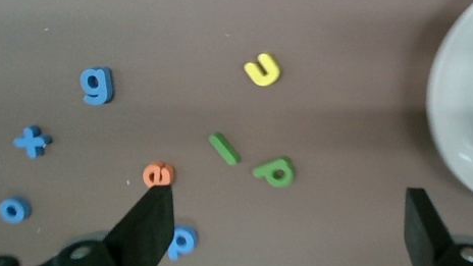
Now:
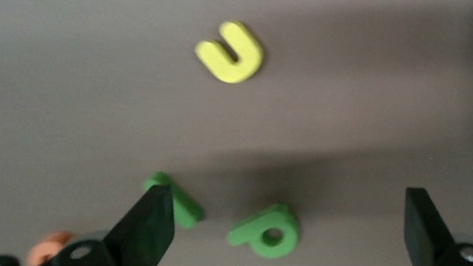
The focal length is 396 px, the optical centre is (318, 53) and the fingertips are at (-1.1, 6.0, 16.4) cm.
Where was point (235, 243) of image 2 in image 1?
[257, 175]
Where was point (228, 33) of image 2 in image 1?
[262, 59]
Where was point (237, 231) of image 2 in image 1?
[258, 169]
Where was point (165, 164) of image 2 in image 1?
[221, 128]
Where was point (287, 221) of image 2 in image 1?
[288, 166]
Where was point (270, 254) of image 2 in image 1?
[277, 184]
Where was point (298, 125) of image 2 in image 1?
[297, 111]
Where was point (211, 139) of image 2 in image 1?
[248, 115]
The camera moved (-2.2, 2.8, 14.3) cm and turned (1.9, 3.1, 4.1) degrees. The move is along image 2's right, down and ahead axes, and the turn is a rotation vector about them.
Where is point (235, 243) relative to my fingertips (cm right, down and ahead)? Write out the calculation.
Same point in image 1: (257, 175)
Lens distortion: small
With the camera's turn undone = (257, 175) rotated by (-1.9, -3.1, -4.1) degrees = (244, 196)
Shift in y = 196 − 243 = -47 px
Pixels from centre = 196 − 53 = 143 px
Depth = (focal length × move down − pixels from centre × move ahead) / shift = (396 × 2.8 − 143 × 14.3) / (-47) = (1108.8 − 2044.9) / (-47) = -936.1 / (-47) = 19.9 cm
Right of the camera = (x − centre x) × depth / focal length = (235 − 318) × 19.9 / 396 = -4.2 cm
Down from the camera = (y − centre y) × depth / focal length = (243 − 53) × 19.9 / 396 = 9.5 cm
Offset = (right, down, depth) − fingertips = (-4.2, 9.5, 19.9) − (-1.1, 6.0, 16.4) = (-3.1, 3.5, 3.5) cm
If I closed now, would that point be between the fingertips? no
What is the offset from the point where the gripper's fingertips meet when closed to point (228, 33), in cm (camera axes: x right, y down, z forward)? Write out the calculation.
Same point in image 1: (262, 59)
Lens distortion: small
With the camera's turn undone = (262, 59) rotated by (-1.9, -3.1, -4.1) degrees = (241, 77)
Shift in y = 77 − 33 = 44 px
Pixels from centre = 77 − 53 = 24 px
Depth = (focal length × move down − pixels from centre × move ahead) / shift = (396 × 2.8 − 24 × 14.3) / 44 = (1108.8 − 343.2) / 44 = 765.6 / 44 = 17.4 cm
Right of the camera = (x − centre x) × depth / focal length = (228 − 318) × 17.4 / 396 = -4.0 cm
Down from the camera = (y − centre y) × depth / focal length = (33 − 53) × 17.4 / 396 = -0.9 cm
Offset = (right, down, depth) − fingertips = (-4.0, -0.9, 17.4) − (-1.1, 6.0, 16.4) = (-2.9, -6.9, 1.0) cm
If I closed now, would that point be between the fingertips? no
